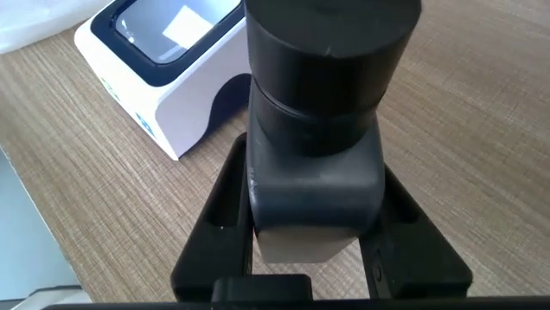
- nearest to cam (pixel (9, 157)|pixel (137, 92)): pixel (137, 92)
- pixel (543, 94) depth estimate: 19.8 centimetres
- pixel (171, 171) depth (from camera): 18.6 centimetres
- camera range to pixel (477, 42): 22.6 centimetres
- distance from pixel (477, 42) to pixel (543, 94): 6.1 centimetres
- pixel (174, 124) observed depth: 15.9 centimetres
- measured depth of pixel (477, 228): 15.8 centimetres
